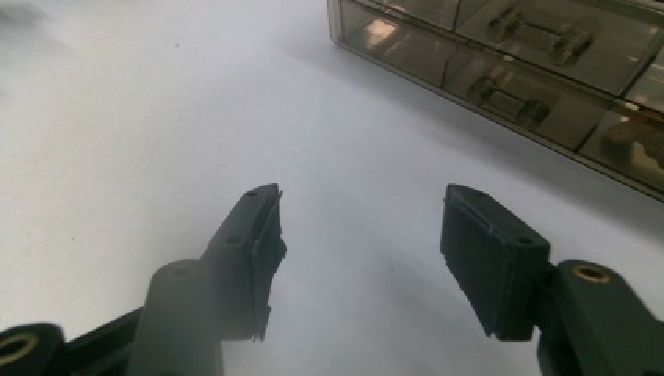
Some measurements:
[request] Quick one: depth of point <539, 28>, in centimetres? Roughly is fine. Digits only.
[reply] 13
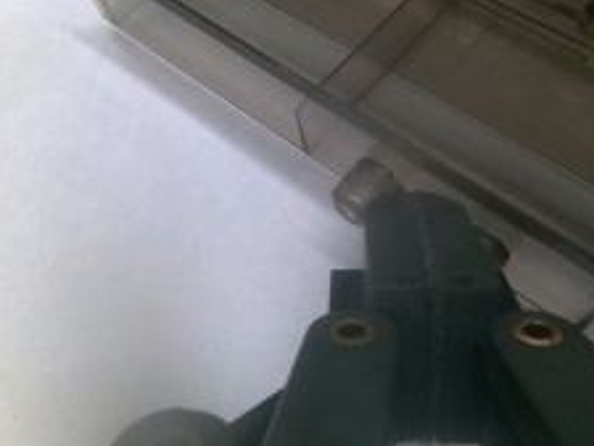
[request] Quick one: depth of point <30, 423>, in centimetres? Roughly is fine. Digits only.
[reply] 12
